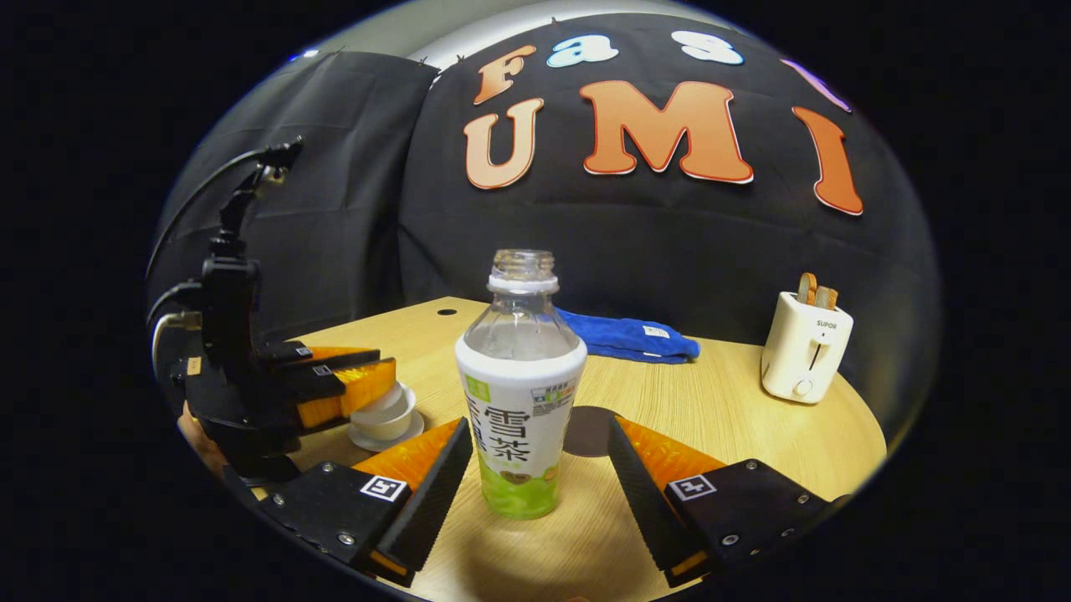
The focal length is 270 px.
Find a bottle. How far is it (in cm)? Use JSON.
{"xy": [520, 393], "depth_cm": 9.4}
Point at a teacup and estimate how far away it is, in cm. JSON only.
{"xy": [385, 415], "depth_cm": 18.5}
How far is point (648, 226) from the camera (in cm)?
46.6
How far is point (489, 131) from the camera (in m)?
0.59
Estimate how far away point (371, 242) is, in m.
0.75
